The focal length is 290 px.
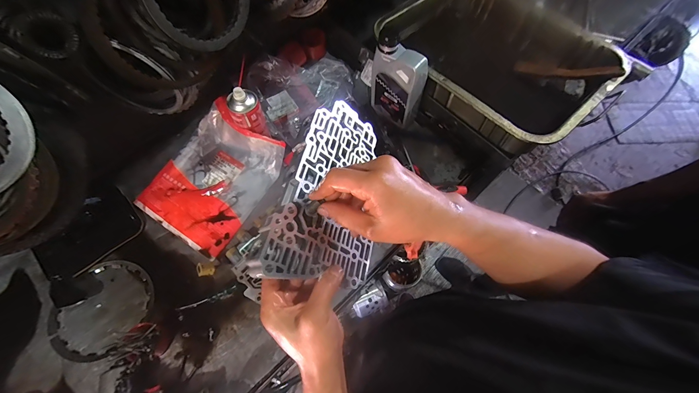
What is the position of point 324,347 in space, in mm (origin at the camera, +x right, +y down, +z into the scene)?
(-25, 150, 291)

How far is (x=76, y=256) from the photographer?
625 mm

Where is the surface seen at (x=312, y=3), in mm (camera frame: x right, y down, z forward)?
(-75, -391, 594)

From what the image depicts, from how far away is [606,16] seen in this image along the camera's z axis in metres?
0.801

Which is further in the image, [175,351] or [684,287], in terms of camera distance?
[175,351]

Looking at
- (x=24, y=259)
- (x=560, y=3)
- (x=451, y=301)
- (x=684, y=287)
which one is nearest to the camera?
(x=684, y=287)

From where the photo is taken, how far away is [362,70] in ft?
2.616

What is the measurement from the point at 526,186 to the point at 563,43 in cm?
94.7

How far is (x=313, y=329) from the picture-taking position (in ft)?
0.929

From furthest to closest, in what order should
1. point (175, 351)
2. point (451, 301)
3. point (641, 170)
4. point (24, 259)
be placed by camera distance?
point (641, 170) → point (24, 259) → point (175, 351) → point (451, 301)

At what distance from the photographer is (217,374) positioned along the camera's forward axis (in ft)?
1.851

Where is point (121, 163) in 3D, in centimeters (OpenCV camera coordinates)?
(-53.9, -7.8, 69.5)

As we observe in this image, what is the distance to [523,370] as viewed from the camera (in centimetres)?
24.1

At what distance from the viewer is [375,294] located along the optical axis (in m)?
1.227

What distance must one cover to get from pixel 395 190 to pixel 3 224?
0.477 metres

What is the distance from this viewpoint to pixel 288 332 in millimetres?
292

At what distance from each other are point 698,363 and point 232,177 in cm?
74.5

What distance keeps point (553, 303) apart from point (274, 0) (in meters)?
0.667

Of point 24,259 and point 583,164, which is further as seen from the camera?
point 583,164

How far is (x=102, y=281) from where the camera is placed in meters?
0.636

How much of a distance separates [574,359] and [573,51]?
0.770 m

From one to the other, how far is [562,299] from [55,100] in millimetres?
719

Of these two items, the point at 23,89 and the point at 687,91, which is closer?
the point at 23,89
